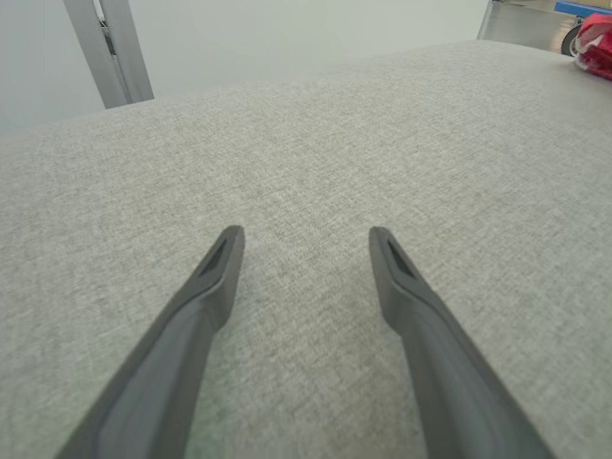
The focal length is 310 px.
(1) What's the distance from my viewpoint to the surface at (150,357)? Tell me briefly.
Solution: It's 6.0 cm away.
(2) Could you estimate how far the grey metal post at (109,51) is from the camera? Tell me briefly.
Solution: I'd estimate 42.4 cm.
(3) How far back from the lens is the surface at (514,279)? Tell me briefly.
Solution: Depth: 10.9 cm.
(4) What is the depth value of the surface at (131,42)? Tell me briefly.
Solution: 43.0 cm, roughly.
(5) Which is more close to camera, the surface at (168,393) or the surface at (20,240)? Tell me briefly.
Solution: The surface at (168,393), I think.
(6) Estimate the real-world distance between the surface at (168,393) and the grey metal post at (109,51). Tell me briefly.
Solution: Looks like 53.5 cm.
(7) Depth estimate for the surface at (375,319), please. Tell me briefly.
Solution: The surface at (375,319) sits about 9.6 cm away.
